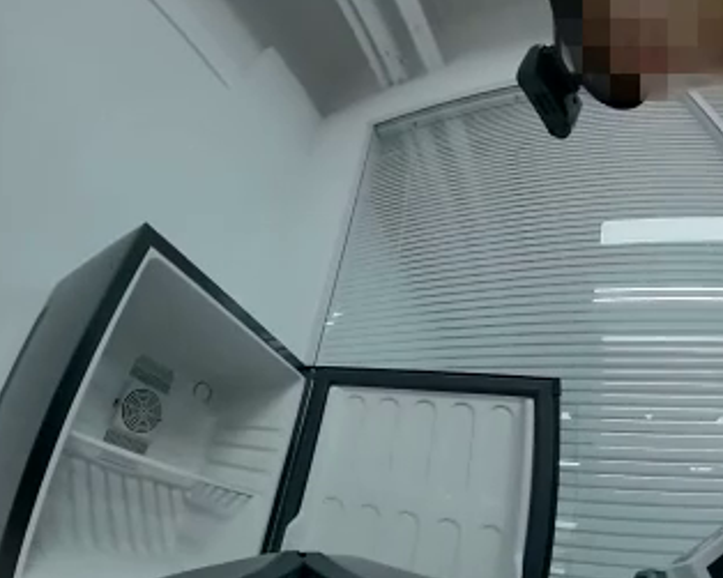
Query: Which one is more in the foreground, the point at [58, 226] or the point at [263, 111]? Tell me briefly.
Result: The point at [58, 226], it seems.
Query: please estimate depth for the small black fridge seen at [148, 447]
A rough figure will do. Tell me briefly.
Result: It's roughly 501 millimetres from the lens.
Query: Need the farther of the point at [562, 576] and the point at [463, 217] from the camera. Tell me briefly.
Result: The point at [463, 217] is the farther one.
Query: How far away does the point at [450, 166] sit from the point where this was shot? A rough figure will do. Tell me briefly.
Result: The camera is 1097 millimetres from the point at [450, 166].
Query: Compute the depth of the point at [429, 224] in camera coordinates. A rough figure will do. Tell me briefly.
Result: Maybe 963 millimetres.
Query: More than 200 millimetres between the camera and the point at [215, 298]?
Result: Yes
